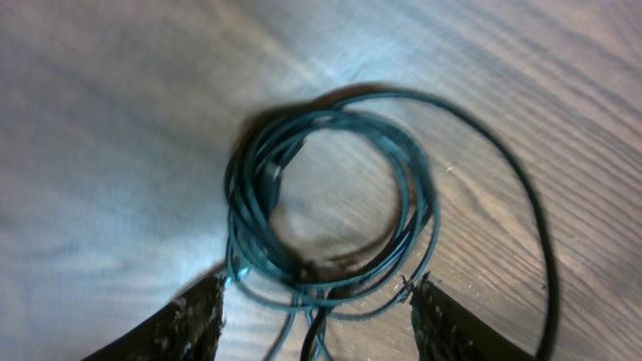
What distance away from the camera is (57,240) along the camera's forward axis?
185mm

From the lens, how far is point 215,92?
0.563 feet

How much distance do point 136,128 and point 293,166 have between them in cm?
8.6

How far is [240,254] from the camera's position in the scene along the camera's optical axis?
0.20 metres

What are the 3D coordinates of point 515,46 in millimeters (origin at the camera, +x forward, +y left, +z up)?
(192, -115, 80)

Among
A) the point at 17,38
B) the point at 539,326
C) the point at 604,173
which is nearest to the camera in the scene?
the point at 17,38

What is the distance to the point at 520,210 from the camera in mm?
236

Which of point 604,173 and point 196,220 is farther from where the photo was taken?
point 604,173

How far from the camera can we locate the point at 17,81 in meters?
0.15

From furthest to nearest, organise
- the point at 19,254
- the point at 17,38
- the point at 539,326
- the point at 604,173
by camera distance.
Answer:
1. the point at 539,326
2. the point at 604,173
3. the point at 19,254
4. the point at 17,38

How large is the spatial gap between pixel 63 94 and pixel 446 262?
257 mm

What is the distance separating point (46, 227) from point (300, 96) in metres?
0.16

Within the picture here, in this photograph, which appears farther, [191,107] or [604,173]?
[604,173]

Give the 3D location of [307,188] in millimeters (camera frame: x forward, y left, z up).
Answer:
(200, 9, -4)

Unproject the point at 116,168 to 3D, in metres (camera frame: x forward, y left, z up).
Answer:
(0.177, 0.112, 0.007)

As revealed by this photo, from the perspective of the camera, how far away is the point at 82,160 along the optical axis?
0.17 meters

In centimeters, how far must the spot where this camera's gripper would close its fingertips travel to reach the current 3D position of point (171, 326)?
4.3

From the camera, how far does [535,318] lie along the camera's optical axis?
0.923ft

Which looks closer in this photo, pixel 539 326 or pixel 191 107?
pixel 191 107

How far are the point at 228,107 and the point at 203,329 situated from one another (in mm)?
124

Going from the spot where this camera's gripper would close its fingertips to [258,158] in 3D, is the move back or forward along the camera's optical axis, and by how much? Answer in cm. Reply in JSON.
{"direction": "forward", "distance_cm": 8.2}

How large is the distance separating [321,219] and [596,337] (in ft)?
1.00

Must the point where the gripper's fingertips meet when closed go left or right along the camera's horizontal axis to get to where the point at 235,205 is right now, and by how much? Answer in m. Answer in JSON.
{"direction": "left", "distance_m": 0.047}

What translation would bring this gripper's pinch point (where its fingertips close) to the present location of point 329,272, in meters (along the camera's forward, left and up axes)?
(0.130, -0.006, -0.029)

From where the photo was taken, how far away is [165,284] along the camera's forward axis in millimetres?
207

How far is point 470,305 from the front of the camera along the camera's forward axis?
10.28 inches

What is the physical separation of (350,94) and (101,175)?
5.68 inches
